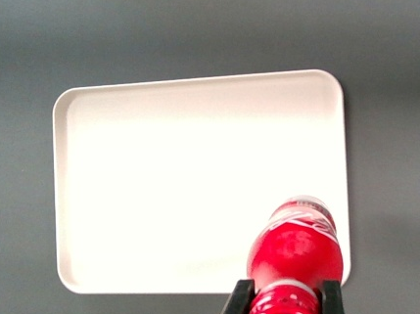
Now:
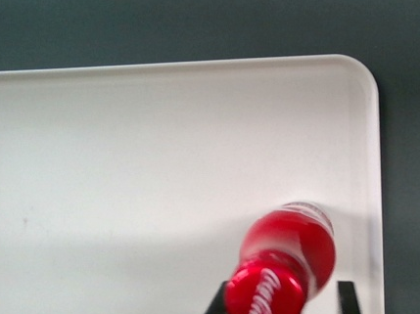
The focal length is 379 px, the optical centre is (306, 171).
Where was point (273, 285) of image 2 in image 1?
moved
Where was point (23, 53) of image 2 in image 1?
[103, 74]
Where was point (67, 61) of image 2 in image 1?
[132, 78]
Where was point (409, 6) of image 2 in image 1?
[362, 34]
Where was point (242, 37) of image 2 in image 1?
[249, 59]
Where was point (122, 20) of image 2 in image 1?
[168, 49]
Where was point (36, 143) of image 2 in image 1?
[113, 134]
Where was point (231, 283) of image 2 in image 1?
moved
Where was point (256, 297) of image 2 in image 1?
moved
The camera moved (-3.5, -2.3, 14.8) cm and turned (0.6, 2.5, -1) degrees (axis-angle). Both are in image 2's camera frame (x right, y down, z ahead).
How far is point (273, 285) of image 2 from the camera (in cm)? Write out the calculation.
In image 1: it moved, so can't triangulate
Depth by eye ≈ 12.2 cm
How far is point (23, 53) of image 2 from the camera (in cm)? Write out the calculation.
In image 1: (103, 74)
Lens distortion: small
Corrected for the turn = (103, 74) rotated by (-0.6, -2.5, 1) degrees = (84, 72)
Parallax in x = 84 - 23 = 61 px
Pixels from centre = 84 - 306 = -222 px
Depth = (focal length × move right - pixels from centre × move ahead) / parallax = (379 × (-3.5) - (-222) × 14.8) / 61 = (-1326.5 - (-3285.6)) / 61 = 1959.1 / 61 = 32.1 cm
